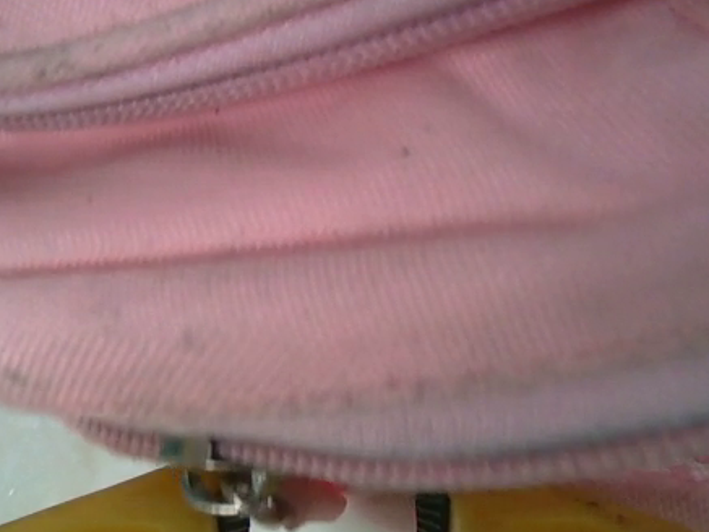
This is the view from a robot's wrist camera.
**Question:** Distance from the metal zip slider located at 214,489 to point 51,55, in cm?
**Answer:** around 6.7cm

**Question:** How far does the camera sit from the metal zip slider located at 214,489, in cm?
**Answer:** around 7.7cm

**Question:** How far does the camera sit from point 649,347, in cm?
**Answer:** around 7.5cm

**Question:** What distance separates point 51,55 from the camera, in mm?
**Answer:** around 93mm

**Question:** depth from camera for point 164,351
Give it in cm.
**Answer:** around 7.4cm

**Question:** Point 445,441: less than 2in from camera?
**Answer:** no

